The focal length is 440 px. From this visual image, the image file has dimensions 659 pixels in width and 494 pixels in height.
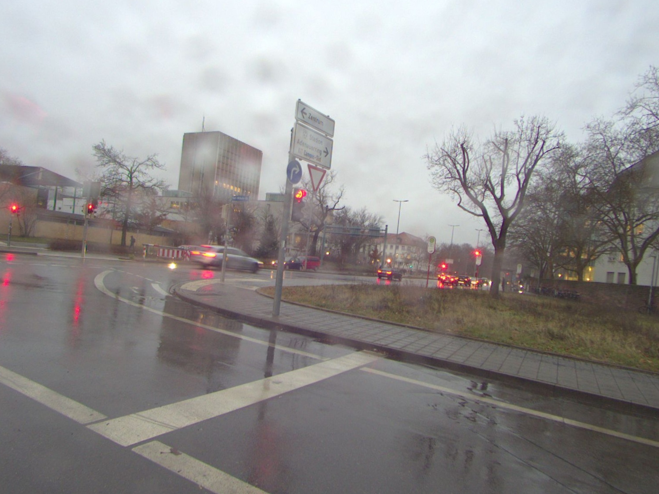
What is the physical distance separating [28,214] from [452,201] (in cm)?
4389

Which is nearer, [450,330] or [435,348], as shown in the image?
[435,348]

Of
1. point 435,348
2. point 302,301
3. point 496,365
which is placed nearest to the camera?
point 496,365

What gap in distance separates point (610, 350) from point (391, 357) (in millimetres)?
5937

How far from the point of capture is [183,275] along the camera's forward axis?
3081cm

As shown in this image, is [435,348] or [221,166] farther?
[221,166]

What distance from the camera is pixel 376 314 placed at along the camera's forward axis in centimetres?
1244

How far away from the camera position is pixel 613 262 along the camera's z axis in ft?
219

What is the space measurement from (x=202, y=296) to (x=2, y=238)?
123 feet

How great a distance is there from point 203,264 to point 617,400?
2188cm

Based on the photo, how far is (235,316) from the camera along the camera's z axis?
10658 millimetres

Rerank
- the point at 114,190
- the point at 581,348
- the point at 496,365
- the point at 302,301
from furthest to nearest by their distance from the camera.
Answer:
the point at 114,190
the point at 302,301
the point at 581,348
the point at 496,365

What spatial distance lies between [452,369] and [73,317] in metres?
7.04

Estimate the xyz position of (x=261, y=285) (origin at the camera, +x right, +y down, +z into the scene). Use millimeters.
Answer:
(-2857, 1538, 17892)

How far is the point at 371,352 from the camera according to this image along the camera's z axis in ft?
28.0

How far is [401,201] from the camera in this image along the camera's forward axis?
244ft

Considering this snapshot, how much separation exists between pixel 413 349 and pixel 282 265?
37.2 metres

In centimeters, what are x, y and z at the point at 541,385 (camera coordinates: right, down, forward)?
(351, 223, 746)

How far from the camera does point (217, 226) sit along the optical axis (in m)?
68.5

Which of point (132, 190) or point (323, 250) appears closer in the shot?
point (132, 190)

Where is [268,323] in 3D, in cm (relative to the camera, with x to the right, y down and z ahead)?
(-143, 172, 1009)

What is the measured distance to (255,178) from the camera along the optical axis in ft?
36.4

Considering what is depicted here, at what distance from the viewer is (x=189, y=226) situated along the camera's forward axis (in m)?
75.8
